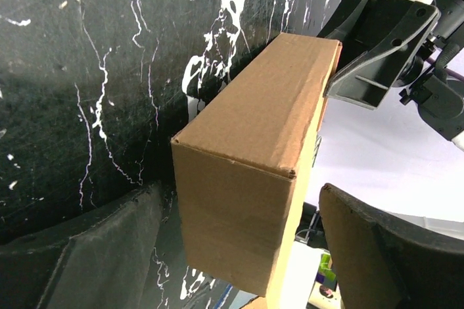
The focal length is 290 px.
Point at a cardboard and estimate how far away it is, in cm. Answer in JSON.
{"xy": [242, 148], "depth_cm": 11.3}
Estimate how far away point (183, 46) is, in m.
0.135
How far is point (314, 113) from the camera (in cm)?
13.8
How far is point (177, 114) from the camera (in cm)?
14.8
